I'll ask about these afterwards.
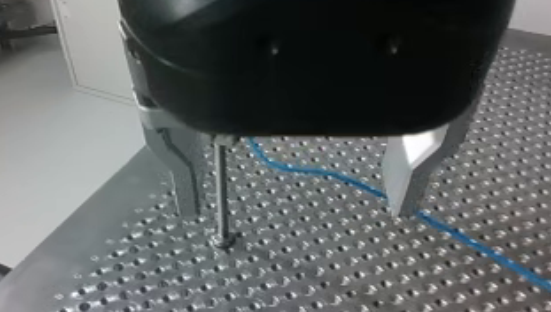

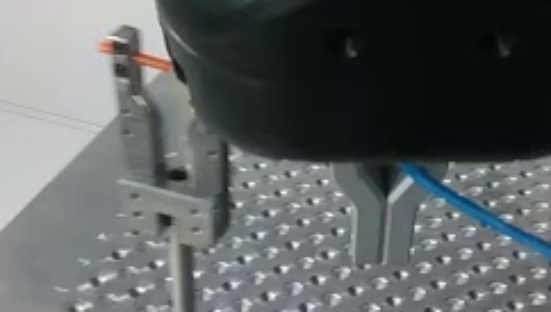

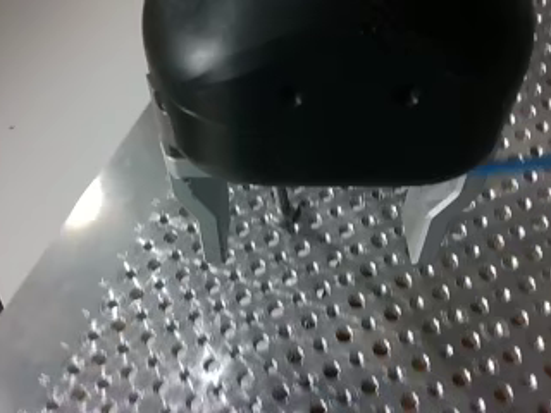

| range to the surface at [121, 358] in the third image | 0.286 metres. |
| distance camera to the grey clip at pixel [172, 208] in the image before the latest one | 0.213 metres. |
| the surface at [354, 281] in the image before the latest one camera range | 0.353 metres. |
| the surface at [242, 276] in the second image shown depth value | 0.351 metres. |
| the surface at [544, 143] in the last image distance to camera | 0.324 metres. |
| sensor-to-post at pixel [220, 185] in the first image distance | 0.396 metres. |
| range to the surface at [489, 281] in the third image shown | 0.281 metres. |
